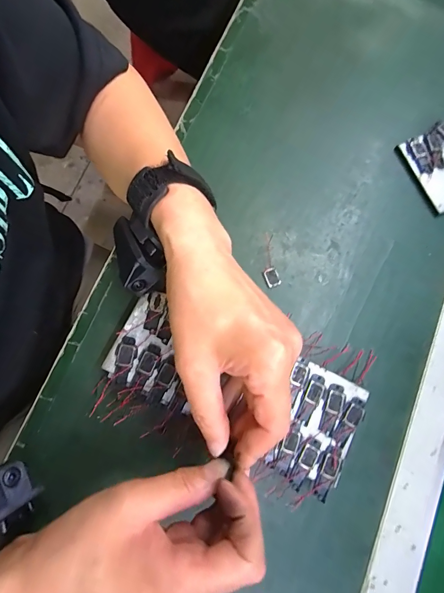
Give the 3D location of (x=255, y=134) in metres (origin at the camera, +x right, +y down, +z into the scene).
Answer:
(0.034, -0.164, 0.344)

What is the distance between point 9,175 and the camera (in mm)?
255

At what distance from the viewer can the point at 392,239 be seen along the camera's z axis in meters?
0.329

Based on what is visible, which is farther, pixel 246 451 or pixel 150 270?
pixel 150 270

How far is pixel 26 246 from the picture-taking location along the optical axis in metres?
0.295

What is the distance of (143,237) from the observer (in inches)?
10.13

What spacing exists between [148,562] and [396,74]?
478mm

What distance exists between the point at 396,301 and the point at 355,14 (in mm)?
325

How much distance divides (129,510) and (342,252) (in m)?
0.268

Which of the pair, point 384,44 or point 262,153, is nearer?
point 262,153

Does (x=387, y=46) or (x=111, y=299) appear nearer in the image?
(x=111, y=299)

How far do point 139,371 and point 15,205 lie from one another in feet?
0.554

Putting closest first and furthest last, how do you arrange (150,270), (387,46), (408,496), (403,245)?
(150,270)
(408,496)
(403,245)
(387,46)

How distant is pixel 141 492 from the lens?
19.4cm

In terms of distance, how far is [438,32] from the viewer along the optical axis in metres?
0.382

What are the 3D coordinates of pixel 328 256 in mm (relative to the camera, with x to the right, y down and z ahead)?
(101, -38, 324)

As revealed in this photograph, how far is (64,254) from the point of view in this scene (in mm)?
371

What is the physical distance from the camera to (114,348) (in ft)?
0.897

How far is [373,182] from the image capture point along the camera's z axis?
13.26 inches

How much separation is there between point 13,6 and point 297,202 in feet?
0.826

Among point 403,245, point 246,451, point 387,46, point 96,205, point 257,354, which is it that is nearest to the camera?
point 257,354

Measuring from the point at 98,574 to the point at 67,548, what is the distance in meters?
0.021

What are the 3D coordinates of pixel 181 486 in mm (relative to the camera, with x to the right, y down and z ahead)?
(-24, 112, 200)
